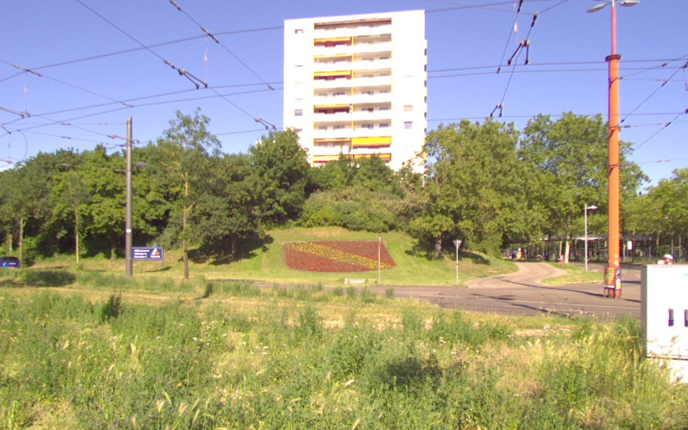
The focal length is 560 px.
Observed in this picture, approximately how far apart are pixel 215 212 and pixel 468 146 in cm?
2079

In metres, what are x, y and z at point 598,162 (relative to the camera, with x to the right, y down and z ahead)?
(31.16, -6.23, 70.53)

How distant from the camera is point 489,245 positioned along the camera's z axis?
200 feet

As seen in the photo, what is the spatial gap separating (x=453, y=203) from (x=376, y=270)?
7949 millimetres

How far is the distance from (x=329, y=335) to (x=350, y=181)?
54.5 meters

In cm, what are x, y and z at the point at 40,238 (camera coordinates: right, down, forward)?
(-3953, 293, 7054)

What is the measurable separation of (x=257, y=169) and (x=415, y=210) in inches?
610

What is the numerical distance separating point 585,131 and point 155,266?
178ft

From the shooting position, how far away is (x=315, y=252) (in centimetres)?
4798

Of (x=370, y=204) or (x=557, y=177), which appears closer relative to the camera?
(x=370, y=204)

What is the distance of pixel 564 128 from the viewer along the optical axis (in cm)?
7364

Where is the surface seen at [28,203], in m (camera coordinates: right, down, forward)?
(-21.08, -0.76, 36.33)

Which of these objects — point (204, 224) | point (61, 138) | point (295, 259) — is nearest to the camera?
point (61, 138)

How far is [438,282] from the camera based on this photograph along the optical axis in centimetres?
3965

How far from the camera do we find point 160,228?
55508mm

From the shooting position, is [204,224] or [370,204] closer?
[204,224]

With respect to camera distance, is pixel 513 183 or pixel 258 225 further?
pixel 513 183

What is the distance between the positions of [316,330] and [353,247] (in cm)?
4114

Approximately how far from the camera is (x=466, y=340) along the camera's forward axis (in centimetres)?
867

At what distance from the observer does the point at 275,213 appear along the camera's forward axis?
52.2 meters

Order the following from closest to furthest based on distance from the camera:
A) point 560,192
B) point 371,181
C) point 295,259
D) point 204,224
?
point 204,224, point 295,259, point 371,181, point 560,192

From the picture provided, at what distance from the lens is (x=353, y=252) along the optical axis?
48.1 m

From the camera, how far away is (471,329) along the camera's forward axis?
9148 millimetres
